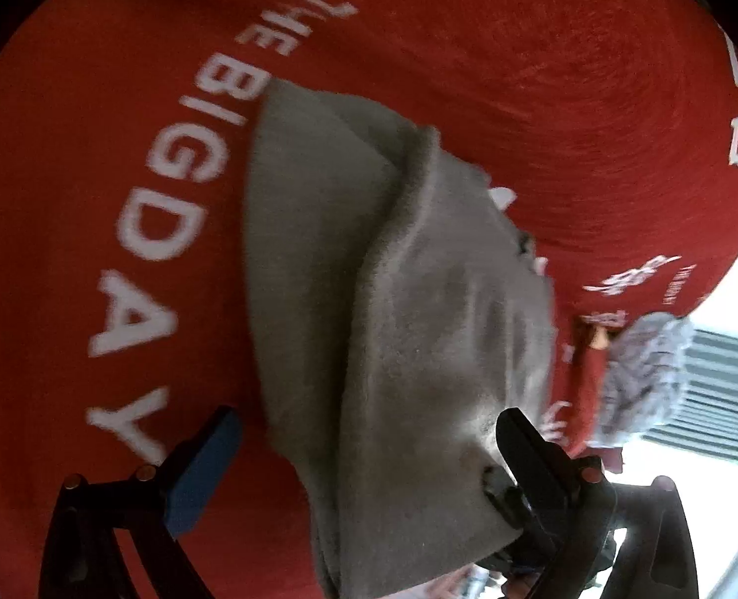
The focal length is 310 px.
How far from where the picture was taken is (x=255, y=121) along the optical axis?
136 millimetres

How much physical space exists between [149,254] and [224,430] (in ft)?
0.264

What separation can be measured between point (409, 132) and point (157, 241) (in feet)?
0.563

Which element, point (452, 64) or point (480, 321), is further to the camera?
point (480, 321)

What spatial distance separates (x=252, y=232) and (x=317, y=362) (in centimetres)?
6.5

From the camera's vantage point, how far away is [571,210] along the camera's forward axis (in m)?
0.271

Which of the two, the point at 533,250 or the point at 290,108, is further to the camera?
the point at 533,250

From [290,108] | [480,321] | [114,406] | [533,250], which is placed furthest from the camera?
[533,250]

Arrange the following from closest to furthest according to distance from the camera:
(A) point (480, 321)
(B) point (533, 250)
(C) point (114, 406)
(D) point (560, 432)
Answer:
(C) point (114, 406)
(A) point (480, 321)
(B) point (533, 250)
(D) point (560, 432)

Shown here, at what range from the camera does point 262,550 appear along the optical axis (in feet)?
0.405

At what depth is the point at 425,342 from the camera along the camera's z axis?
16.6 centimetres

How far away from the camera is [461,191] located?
24.0 centimetres

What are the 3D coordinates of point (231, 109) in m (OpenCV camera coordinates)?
(-0.071, -0.101, 0.127)

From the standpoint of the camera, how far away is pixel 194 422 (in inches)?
4.64

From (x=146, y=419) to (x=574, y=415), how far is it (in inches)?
37.06

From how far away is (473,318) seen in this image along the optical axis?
205 mm

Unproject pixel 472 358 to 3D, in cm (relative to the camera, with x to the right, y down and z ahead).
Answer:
(6.8, 3.8, 19.0)

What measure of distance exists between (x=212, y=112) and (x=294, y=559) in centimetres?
26.2

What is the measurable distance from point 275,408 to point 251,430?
2.3cm

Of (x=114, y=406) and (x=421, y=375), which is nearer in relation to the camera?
(x=114, y=406)

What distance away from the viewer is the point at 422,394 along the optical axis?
0.152 m

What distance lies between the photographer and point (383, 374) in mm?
140

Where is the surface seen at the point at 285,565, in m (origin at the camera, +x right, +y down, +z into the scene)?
(-0.051, 0.164, 0.131)
